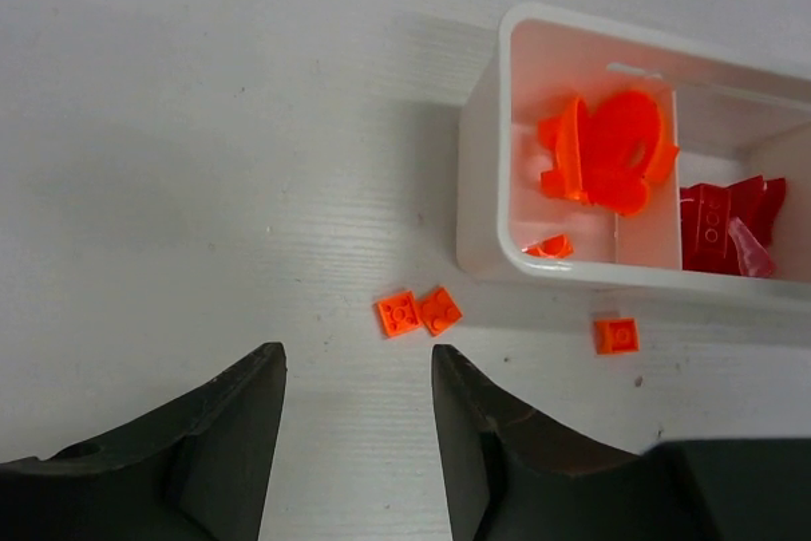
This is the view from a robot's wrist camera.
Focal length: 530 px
Input: Would the orange lego located at (438, 307) be described as being to the right of the gripper?
A. No B. Yes
Output: B.
Input: Taking the small orange brick located at (616, 334) as the fixed target, in which direction, right or left, must the orange lego located at (438, 307) travel within the frame?
A. left B. right
Output: B.
Input: If the gripper travels 43 millimetres the way it's pointing, do its fingertips pass the point level with the small orange brick located at (616, 334)?
A. No B. Yes
Output: A.
